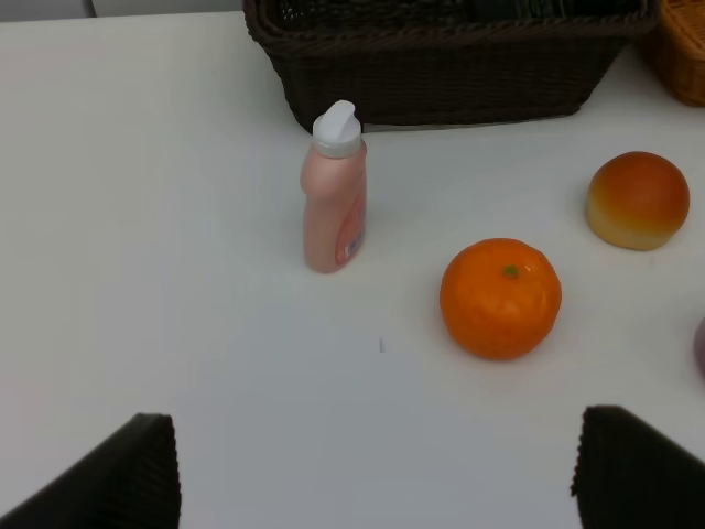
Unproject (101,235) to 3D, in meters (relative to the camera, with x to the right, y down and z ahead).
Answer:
(-0.172, -0.018, 0.466)

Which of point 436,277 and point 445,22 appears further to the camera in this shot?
point 445,22

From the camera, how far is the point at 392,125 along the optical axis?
1.746 ft

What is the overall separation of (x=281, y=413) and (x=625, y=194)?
0.267m

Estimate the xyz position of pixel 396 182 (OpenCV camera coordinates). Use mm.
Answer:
(34, -59, 504)

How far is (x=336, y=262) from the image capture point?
0.448 meters

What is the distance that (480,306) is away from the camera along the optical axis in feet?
1.262

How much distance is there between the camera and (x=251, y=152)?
516mm

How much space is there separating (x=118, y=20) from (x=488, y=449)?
0.489m

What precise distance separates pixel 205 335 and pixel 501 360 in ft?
0.607

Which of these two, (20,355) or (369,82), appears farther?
(369,82)

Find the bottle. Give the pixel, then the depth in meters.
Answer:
[334,190], 0.395 meters

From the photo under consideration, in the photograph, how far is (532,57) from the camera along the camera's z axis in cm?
48.3

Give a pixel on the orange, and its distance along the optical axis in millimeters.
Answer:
(501, 298), 383 millimeters

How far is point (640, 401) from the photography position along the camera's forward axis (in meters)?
0.401

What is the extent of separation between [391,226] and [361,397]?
0.441 feet

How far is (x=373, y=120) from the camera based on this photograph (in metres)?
0.526

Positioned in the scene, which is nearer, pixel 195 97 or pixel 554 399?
pixel 554 399

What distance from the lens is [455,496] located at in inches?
14.31
